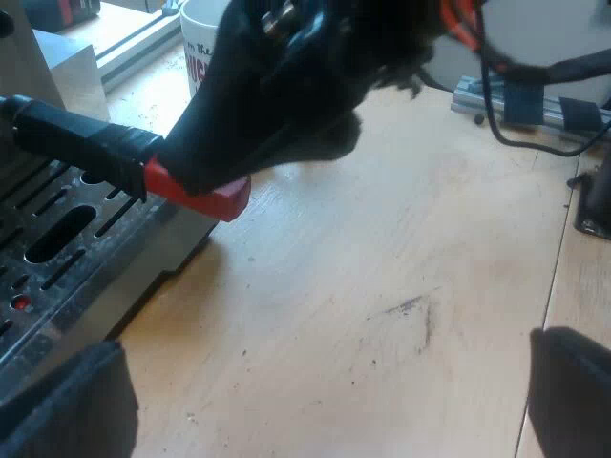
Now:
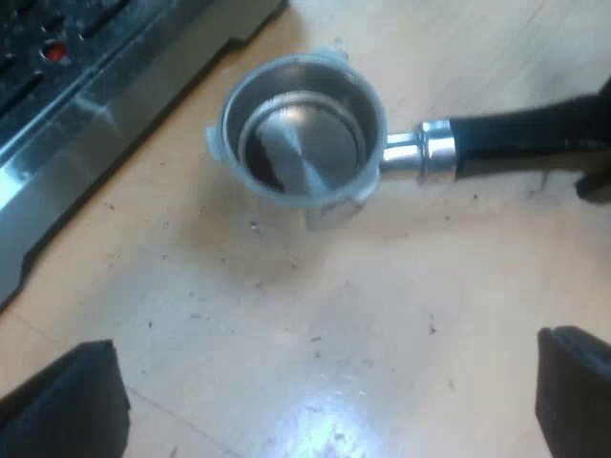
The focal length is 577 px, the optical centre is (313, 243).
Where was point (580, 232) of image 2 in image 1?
[465, 376]
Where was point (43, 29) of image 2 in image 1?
[12, 288]
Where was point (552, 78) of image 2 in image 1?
[422, 261]
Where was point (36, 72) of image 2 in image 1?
[6, 320]
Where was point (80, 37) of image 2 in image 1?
[40, 290]
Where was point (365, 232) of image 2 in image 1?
[285, 405]
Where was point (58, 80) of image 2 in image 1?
[23, 323]
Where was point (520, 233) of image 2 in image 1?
[415, 385]
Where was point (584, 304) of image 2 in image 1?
[478, 437]
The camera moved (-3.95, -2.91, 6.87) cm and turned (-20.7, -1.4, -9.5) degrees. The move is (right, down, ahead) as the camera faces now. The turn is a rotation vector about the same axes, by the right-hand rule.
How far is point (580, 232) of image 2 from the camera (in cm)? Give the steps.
Same point in image 1: (465, 376)
Lens distortion: small
Corrected for the turn = (465, 376) rotated by (20.7, 1.4, 9.5) degrees = (470, 190)
Parallax in x = 470 - 580 = -110 px
Pixels from centre = 470 - 313 = 157 px
Depth = (focal length * move right - pixels from centre * move ahead) / parallax = (577 * (-3.95) - 157 * 6.87) / (-110) = (-2279.15 - 1078.59) / (-110) = -3357.74 / (-110) = 30.5 cm
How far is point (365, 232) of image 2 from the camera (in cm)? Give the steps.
Same point in image 1: (285, 405)
Lens distortion: small
Corrected for the turn = (285, 405) rotated by (20.7, 1.4, 9.5) degrees = (291, 188)
Parallax in x = 291 - 365 = -74 px
Pixels from centre = 291 - 313 = -22 px
Depth = (focal length * move right - pixels from centre * move ahead) / parallax = (577 * (-3.95) - (-22) * 6.87) / (-74) = (-2279.15 - (-151.14)) / (-74) = -2128.01 / (-74) = 28.8 cm
